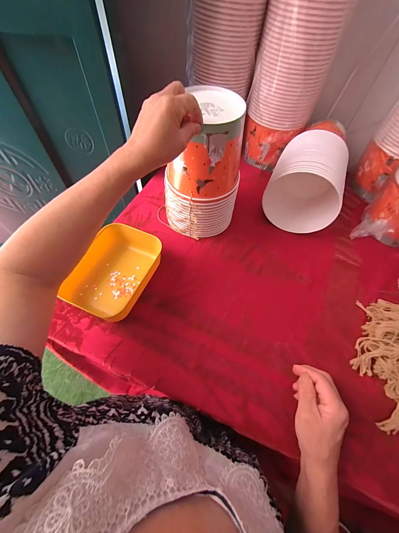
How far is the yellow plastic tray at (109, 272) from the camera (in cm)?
44.5
